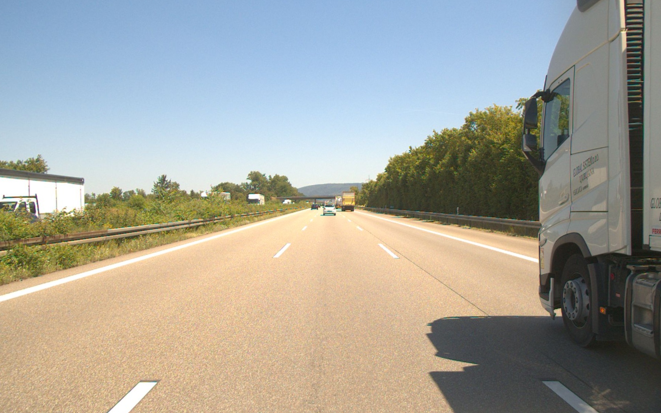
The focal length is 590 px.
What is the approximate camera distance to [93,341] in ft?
21.8

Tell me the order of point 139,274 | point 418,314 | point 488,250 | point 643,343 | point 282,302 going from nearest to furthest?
point 643,343
point 418,314
point 282,302
point 139,274
point 488,250

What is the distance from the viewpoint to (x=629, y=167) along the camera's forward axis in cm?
534

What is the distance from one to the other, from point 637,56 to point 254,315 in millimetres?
5485

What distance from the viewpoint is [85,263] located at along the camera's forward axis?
1478cm

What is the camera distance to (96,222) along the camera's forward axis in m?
20.1

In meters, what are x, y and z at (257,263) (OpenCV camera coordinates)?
(-1.87, 1.39, 15.22)

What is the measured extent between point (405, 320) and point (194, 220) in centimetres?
2273

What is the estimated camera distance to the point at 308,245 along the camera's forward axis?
70.8 feet

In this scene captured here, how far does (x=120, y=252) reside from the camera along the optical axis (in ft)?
58.3

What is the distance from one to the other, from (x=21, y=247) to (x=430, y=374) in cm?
1012

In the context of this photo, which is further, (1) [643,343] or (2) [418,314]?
(2) [418,314]

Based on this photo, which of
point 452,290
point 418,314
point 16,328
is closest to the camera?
point 16,328

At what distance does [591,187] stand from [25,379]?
565 cm

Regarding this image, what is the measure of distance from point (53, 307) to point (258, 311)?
3.06 m

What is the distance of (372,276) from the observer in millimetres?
12488

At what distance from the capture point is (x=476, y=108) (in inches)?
2077

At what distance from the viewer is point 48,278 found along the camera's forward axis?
39.5 feet

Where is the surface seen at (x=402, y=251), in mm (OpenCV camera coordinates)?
(2379, 1396, 19427)

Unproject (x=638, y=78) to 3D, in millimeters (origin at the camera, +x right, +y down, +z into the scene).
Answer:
(2760, -1090, 5247)

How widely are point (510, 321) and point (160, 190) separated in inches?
922

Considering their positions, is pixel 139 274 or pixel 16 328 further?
pixel 139 274
